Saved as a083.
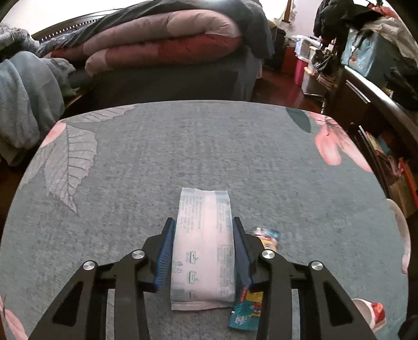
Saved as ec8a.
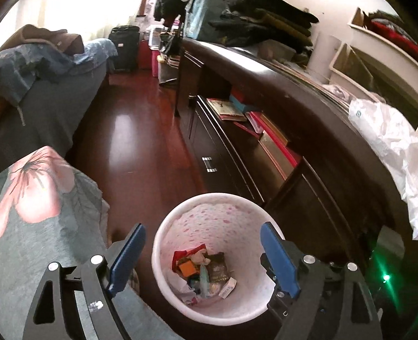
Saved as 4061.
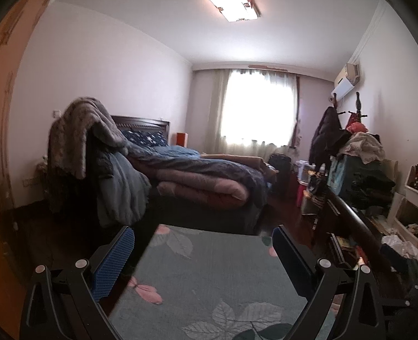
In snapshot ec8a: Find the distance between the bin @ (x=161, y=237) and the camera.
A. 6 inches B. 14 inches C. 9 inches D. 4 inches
C
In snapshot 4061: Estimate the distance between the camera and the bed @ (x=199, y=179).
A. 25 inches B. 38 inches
B
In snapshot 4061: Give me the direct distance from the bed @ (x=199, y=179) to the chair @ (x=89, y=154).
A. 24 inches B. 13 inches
A
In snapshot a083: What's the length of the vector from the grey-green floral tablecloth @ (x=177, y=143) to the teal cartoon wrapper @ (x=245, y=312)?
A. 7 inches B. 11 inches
A
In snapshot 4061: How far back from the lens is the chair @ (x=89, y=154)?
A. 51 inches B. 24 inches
B
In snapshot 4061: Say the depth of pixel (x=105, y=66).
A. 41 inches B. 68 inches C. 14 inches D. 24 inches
B
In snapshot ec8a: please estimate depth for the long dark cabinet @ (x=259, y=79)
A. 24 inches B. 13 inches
B
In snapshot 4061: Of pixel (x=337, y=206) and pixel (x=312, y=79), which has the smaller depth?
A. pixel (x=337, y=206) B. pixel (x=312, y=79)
A
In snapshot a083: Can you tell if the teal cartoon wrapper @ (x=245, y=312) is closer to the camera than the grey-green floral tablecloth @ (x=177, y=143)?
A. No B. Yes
B
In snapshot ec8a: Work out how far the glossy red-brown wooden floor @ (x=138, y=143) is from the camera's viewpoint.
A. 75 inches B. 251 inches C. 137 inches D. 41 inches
D
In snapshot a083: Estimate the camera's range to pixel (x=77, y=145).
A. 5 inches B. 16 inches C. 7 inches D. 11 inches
C
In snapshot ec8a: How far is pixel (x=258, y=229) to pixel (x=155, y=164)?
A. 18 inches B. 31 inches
B
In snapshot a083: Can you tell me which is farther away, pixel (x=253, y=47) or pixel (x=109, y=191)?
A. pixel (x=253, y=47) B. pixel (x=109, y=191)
A
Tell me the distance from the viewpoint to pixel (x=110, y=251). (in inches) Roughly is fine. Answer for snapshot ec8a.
3 inches
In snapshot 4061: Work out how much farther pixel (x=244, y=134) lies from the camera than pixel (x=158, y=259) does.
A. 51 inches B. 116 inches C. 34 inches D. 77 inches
B
